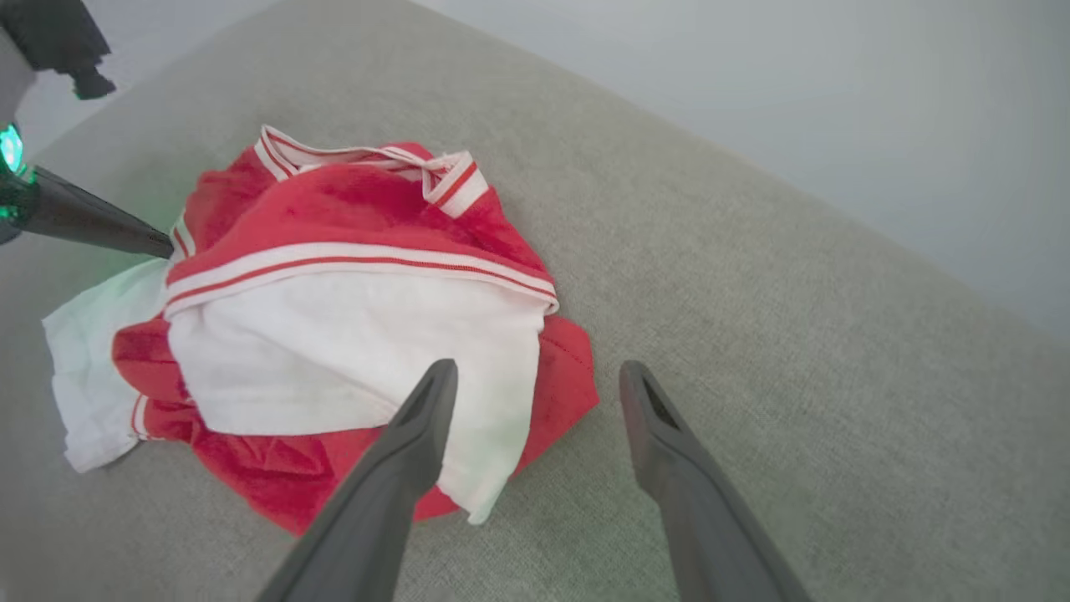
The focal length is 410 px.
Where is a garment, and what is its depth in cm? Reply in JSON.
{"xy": [354, 272], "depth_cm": 16.7}
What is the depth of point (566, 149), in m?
0.28
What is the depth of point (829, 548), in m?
0.16
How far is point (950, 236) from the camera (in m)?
0.38
